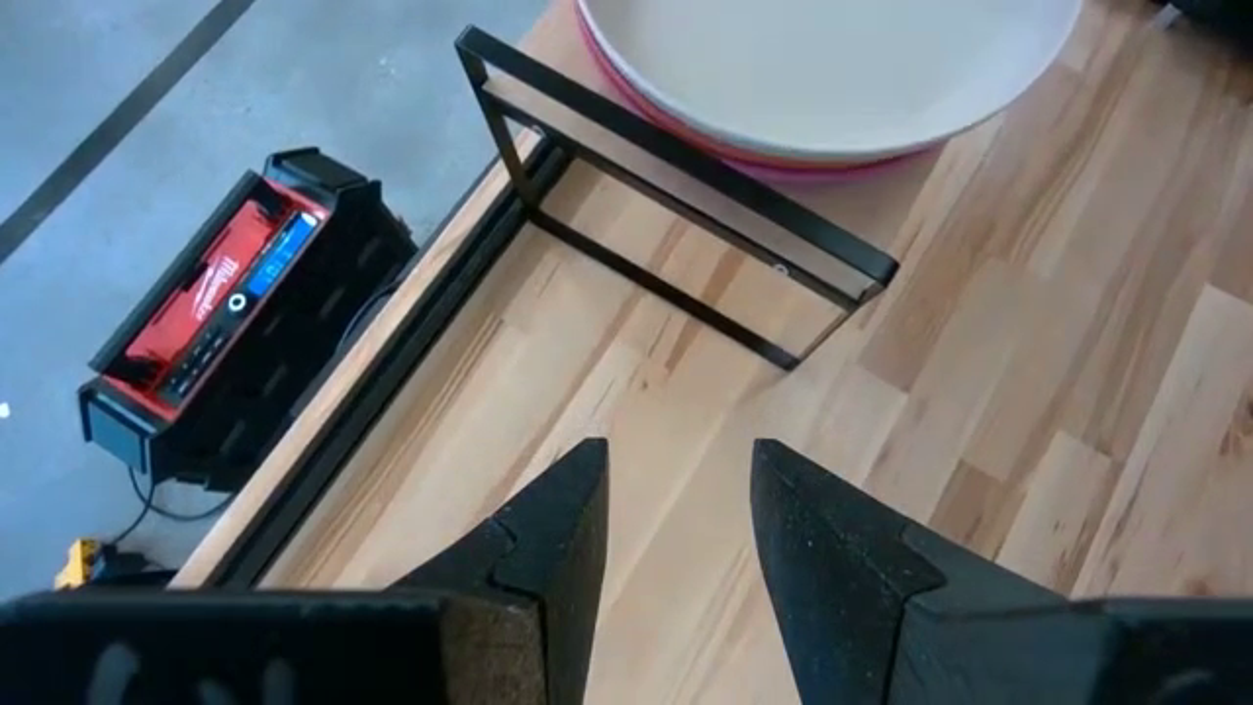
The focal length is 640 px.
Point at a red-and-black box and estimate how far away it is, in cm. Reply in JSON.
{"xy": [224, 312], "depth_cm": 90.6}
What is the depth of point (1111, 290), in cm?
41.8
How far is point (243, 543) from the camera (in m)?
0.370
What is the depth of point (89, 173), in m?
1.437
